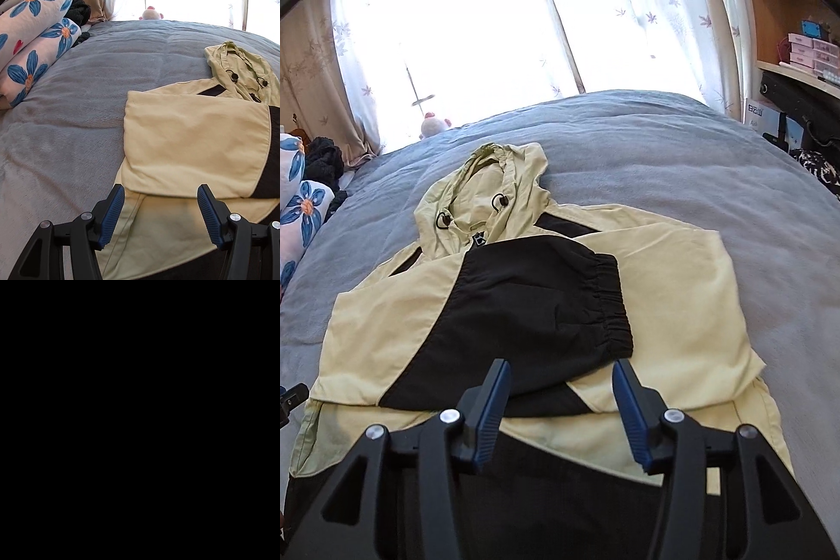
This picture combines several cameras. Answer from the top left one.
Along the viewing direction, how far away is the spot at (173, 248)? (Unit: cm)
approximately 12.9 centimeters
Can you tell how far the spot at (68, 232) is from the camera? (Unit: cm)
approximately 6.5 centimeters
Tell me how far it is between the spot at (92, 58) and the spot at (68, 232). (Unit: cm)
approximately 56.2 centimeters
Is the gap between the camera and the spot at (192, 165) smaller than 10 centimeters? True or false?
false
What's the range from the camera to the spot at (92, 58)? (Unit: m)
approximately 0.478 meters
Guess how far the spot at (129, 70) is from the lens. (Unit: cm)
approximately 38.8 centimeters
